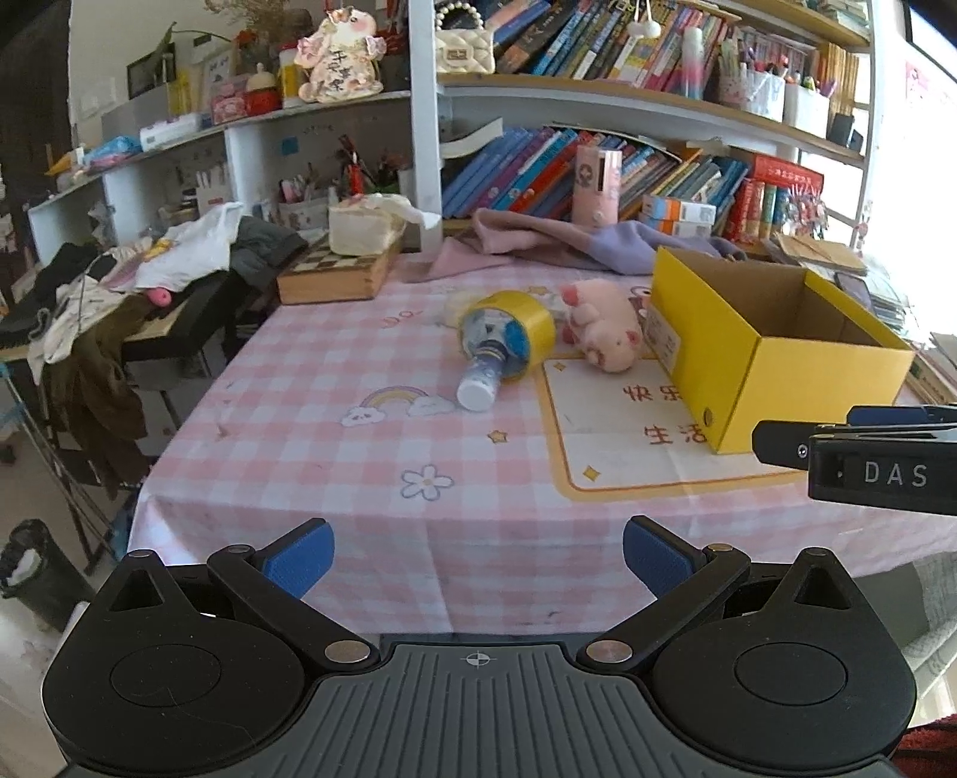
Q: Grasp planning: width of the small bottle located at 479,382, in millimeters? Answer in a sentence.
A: The physical width of the small bottle located at 479,382 comes out to 32 mm.
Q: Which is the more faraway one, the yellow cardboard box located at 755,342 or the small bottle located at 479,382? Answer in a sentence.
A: In this photo, of the yellow cardboard box located at 755,342 and the small bottle located at 479,382, the more distant one is the small bottle.
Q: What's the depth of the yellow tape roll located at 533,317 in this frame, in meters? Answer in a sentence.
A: From the lens, the yellow tape roll located at 533,317 is about 0.396 m away.
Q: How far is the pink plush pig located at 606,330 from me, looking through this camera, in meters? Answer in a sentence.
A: Seen from the camera, the pink plush pig located at 606,330 lies at a depth of 0.427 m.
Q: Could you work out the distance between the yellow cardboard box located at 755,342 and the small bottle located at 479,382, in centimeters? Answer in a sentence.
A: The small bottle located at 479,382 lies at a distance from the yellow cardboard box located at 755,342 of about 22.9 cm.
